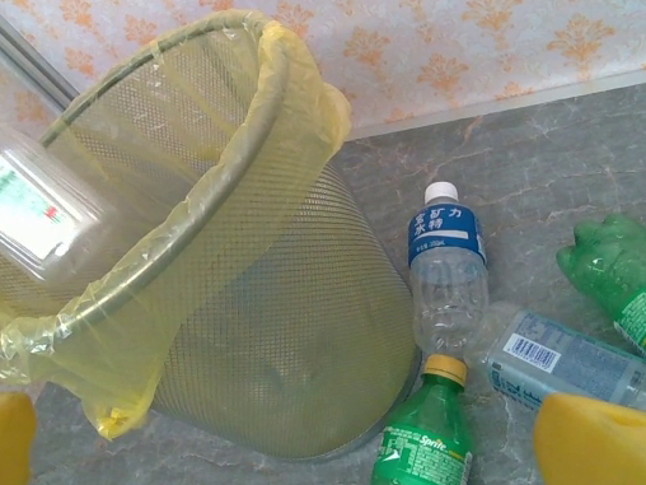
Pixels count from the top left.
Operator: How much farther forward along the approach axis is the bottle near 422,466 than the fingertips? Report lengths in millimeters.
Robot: Estimated 151 mm.
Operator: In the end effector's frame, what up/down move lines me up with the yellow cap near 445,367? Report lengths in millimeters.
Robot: The gripper's vertical error to the yellow cap near 445,367, expressed in its own frame, is 179 mm down.
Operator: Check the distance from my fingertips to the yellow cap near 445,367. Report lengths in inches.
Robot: 12.0 in in a straight line.
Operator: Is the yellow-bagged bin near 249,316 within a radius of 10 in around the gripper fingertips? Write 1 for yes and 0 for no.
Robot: 1
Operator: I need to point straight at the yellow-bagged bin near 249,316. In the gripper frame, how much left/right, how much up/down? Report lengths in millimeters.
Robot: Move 19 mm to the left and 81 mm down.
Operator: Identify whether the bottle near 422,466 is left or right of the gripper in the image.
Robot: Right, as far as I can tell.
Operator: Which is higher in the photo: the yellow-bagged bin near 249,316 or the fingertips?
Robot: In the photo, the yellow-bagged bin near 249,316 appears higher than the fingertips.
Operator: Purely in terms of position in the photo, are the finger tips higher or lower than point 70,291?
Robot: The finger tips are lower in the photo.
